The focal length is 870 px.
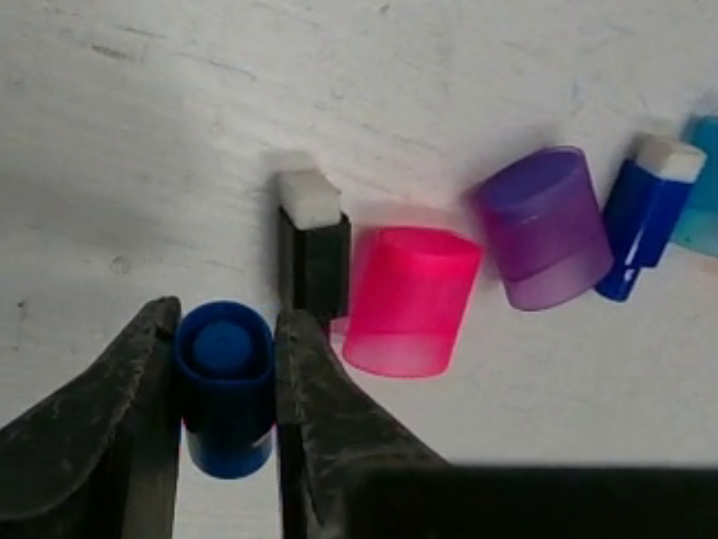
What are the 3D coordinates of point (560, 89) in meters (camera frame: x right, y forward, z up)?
(0.044, 0.194, 0.040)

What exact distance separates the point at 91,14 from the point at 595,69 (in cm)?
11.0

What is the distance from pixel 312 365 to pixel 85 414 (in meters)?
0.031

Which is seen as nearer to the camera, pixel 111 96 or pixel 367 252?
pixel 111 96

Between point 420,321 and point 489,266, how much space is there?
0.028 m

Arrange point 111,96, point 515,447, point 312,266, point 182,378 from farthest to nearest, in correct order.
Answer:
point 515,447 > point 312,266 > point 111,96 > point 182,378

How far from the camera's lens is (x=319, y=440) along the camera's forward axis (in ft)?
0.291

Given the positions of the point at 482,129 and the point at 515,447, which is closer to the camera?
the point at 482,129

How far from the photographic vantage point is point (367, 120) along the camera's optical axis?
179mm

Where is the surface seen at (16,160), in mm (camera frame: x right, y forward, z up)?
(-63, 154, 20)

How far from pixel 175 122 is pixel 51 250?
35mm

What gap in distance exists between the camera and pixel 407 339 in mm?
194

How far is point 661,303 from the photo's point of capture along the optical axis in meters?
0.242

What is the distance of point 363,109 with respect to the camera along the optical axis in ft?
0.584

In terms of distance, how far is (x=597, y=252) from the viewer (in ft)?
0.668

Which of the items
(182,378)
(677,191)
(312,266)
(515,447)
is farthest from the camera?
(515,447)

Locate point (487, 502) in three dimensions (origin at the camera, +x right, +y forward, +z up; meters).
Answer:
(0.005, 0.035, -0.009)

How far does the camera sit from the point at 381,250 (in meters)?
0.188

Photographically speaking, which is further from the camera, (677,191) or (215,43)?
(677,191)

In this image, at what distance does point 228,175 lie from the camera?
0.173m

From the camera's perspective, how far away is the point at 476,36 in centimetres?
18.0

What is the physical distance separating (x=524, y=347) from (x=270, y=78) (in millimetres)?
104

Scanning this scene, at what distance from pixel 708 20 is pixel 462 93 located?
0.061 metres
